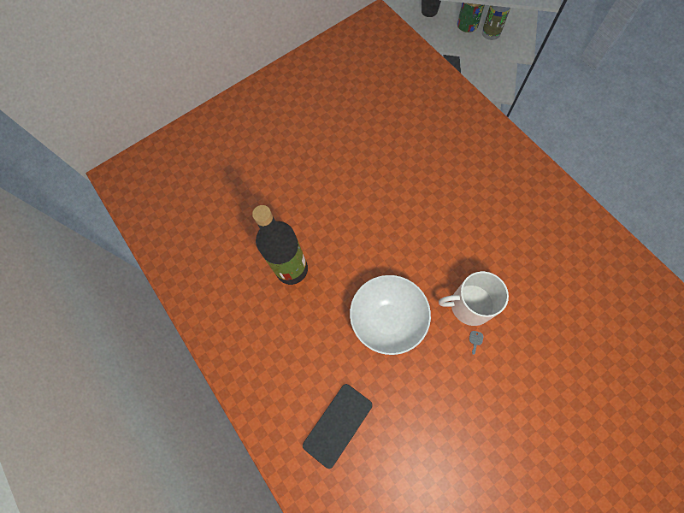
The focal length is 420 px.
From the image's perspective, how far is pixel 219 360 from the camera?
0.91 meters

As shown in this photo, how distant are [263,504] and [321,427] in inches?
22.74

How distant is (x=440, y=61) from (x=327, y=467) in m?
1.04

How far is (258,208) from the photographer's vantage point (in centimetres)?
69.1

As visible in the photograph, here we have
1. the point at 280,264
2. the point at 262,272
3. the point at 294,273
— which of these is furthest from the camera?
the point at 262,272

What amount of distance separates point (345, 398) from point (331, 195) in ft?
1.55

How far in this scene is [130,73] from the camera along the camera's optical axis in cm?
94.7

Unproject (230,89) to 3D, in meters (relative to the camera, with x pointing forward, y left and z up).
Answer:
(1.151, 0.305, 0.458)

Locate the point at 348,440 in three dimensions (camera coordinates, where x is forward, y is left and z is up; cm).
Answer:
(83.7, -1.3, -36.7)

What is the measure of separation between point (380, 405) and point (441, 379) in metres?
0.14

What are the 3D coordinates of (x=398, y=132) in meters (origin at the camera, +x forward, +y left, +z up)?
(1.078, -0.144, 0.319)

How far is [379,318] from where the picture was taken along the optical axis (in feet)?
3.02

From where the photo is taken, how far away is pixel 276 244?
758 mm

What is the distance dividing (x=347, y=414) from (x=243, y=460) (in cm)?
64.4

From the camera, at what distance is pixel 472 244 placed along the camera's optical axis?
96.8 cm

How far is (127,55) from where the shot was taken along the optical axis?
35.89 inches

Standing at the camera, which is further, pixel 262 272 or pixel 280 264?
pixel 262 272

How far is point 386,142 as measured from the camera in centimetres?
107.0

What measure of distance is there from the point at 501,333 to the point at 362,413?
33.9 centimetres

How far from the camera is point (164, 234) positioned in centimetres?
101.6

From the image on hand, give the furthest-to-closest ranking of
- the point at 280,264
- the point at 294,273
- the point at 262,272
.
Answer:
1. the point at 262,272
2. the point at 294,273
3. the point at 280,264

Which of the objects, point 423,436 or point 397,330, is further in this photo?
point 397,330

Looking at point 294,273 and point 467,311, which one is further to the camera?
point 294,273
